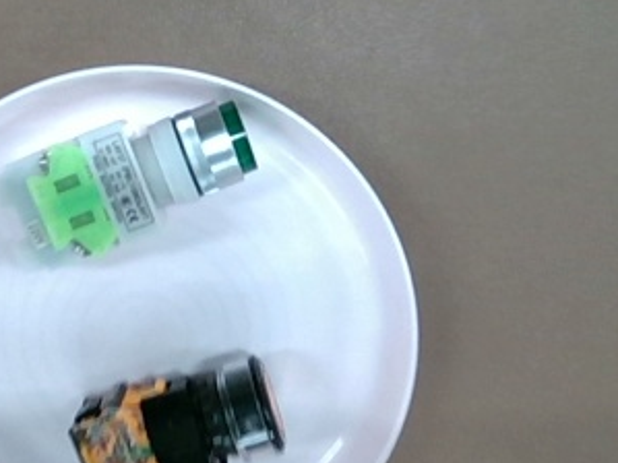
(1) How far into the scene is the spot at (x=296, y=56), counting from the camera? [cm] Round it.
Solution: 27 cm
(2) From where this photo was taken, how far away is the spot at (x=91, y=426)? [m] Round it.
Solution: 0.25 m
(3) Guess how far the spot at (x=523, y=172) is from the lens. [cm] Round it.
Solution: 29 cm
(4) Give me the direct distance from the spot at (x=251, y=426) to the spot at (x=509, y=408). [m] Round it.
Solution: 0.10 m
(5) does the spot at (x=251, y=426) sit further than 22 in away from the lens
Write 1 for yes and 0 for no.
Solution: 0
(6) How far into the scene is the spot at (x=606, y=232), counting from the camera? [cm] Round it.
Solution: 29 cm
